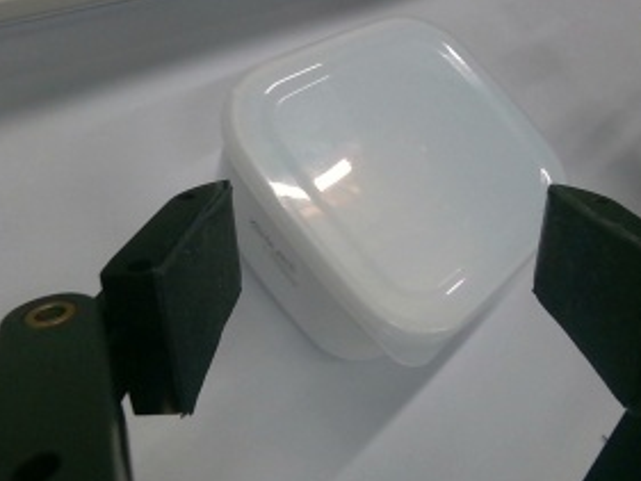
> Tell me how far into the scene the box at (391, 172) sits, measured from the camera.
171 mm
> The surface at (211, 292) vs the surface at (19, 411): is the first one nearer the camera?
no
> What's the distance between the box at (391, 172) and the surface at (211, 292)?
100 mm
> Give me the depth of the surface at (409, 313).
150 mm
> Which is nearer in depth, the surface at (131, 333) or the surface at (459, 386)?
the surface at (131, 333)
